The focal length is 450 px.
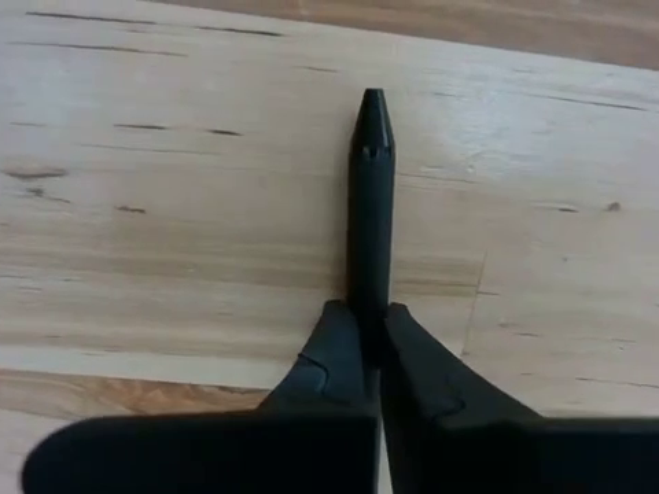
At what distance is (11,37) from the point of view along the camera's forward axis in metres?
0.079

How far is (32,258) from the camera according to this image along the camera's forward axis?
9.1cm

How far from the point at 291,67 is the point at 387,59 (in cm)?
1.8

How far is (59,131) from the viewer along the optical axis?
0.274ft

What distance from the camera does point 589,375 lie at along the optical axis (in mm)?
102

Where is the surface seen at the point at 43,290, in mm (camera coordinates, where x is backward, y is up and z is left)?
(-93, -9, 60)

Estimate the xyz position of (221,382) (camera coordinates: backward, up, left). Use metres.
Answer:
(-0.100, -0.031, 0.024)

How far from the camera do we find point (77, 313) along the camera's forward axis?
95 mm

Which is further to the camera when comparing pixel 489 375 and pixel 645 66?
pixel 489 375

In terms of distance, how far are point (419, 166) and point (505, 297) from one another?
35 mm

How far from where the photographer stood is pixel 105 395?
0.102 m

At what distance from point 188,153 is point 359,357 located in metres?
0.050

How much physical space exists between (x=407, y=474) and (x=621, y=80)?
0.082 meters

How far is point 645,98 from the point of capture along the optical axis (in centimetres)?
8.3

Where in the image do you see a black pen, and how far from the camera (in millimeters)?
[370, 192], 87 millimeters

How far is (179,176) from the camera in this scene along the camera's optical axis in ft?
0.284

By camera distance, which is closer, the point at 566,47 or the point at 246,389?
the point at 566,47
